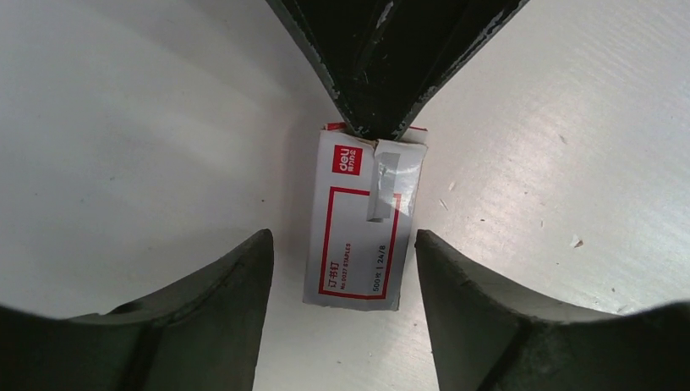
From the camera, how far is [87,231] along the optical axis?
154 mm

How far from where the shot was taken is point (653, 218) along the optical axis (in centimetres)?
15.7

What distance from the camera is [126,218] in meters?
0.15

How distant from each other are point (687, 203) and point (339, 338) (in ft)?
0.54

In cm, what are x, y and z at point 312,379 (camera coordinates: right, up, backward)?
(-1.5, -8.2, -16.3)

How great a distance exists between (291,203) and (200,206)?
0.124 ft

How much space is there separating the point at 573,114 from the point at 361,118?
9.8 cm

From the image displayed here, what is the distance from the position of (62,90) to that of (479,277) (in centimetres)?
17.0

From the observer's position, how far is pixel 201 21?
14.5 cm

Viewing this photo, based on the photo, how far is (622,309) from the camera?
0.530 feet

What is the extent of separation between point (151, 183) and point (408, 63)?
11.5 centimetres

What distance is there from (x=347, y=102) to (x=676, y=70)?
14.5 cm

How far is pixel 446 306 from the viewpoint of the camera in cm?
10.5

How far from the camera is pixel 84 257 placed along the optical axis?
0.508ft

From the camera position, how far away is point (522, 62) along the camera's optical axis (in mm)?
149

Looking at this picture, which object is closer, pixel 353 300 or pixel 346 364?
pixel 353 300

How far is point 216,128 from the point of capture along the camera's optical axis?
150mm

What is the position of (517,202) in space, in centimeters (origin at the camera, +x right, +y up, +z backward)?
(7.4, -0.3, -15.5)

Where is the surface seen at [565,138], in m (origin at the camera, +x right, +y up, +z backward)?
(0.093, 0.024, -0.152)
